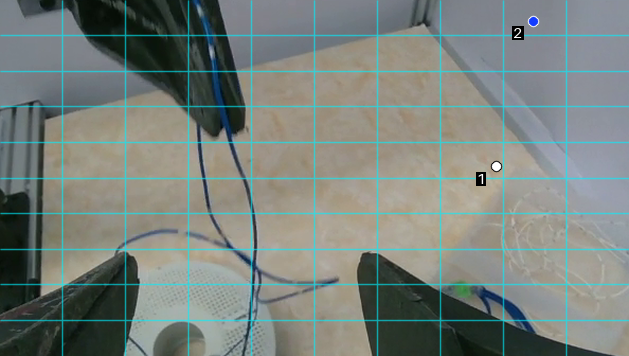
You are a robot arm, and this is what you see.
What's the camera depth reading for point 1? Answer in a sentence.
I'd estimate 68.0 centimeters.
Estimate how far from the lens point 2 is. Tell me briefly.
Somewhere near 68.1 centimeters.
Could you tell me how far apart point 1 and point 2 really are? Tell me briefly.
20.7 centimeters or so.
